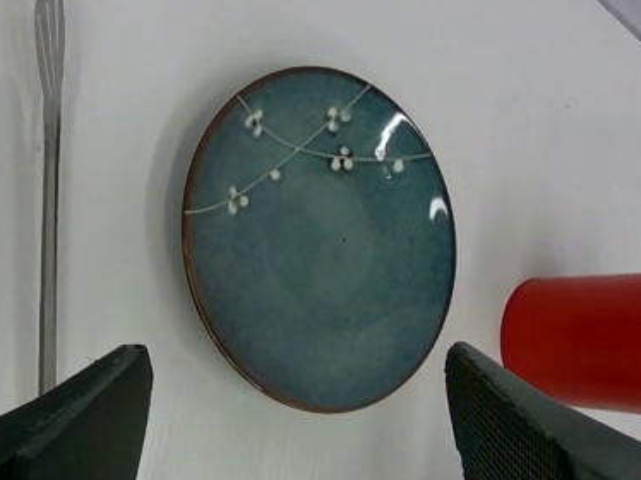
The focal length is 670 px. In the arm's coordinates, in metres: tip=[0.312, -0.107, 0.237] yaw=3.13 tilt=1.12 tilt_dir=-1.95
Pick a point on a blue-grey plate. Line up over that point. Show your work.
Blue-grey plate: at (319, 237)
Spot straight below the gripper: (26, 356)
Error right in the image ≈ 0.173 m
Error up in the image ≈ 0.075 m
Image right, in the arm's axes = (cos(yaw), sin(yaw)) = (cos(3.13), sin(3.13)) = (-1.000, 0.012)
Image up, in the arm's axes = (-sin(yaw), cos(yaw)) = (-0.012, -1.000)
Move = error right · image right + error up · image up = 0.173 · (-1.000, 0.012) + 0.075 · (-0.012, -1.000) = (-0.174, -0.073) m
New position = tip + move = (0.312, -0.107) + (-0.174, -0.073) = (0.138, -0.180) m
Distance to move = √((-0.174)² + (-0.073)²) = 0.189 m
Lined up before moving (within 0.02 m)? 0.189 ≥ 0.02, so no
